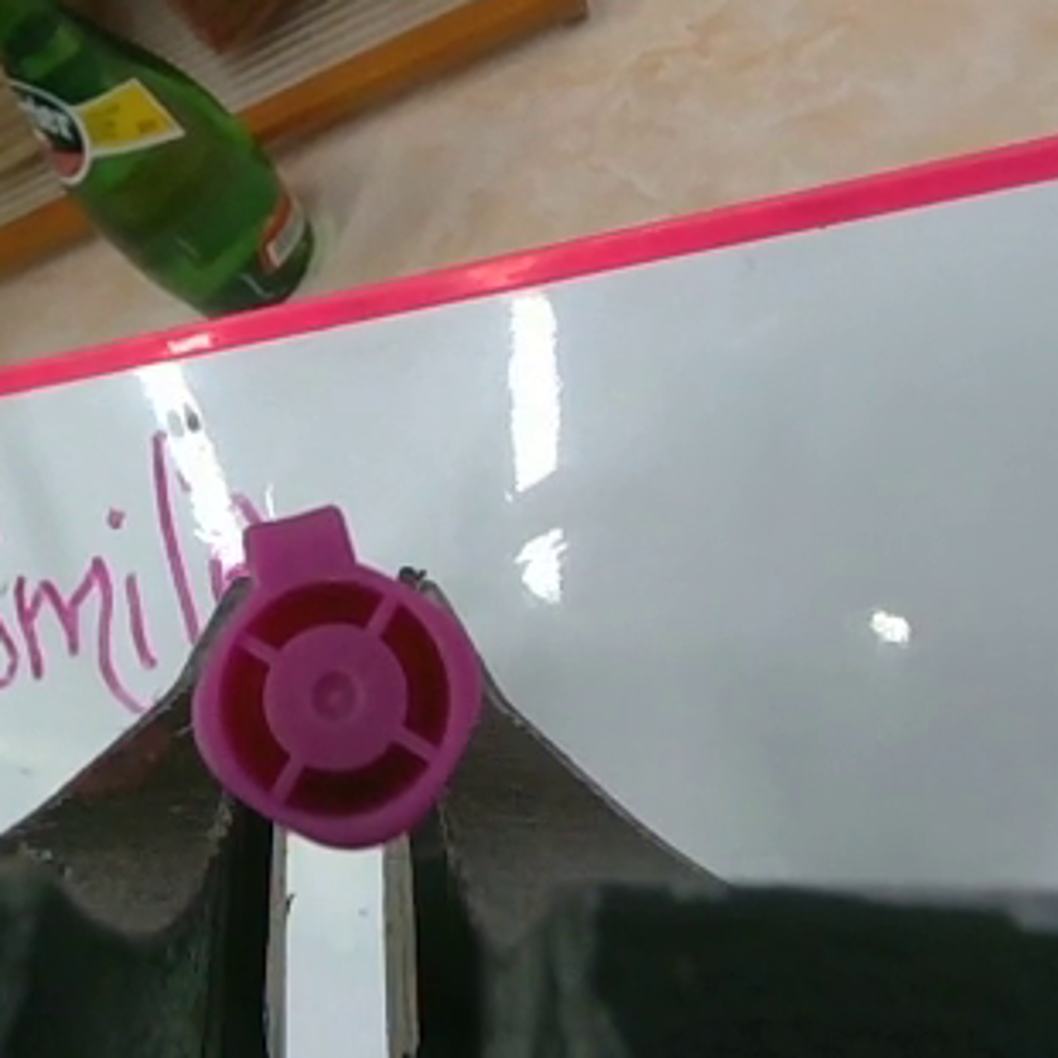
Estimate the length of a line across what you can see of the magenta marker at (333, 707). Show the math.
Physical size ≈ 1.6 cm
Opposite edges: (290, 830), (382, 573)
Apparent size = sqrt((382 - 290)^2 + (830 - 573)^2) = 273 px
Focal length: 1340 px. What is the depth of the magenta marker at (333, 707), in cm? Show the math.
Depth = focal length * physical size / apparent size = 1340 * 1.6 / 273 = 7.9 cm
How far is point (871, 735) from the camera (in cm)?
20.2
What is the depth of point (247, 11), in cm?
60.6
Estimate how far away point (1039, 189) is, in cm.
18.0
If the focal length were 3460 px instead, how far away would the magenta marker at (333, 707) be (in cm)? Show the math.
Depth = focal length * physical size / apparent size = 3460 * 1.6 / 273 = 20.3 cm
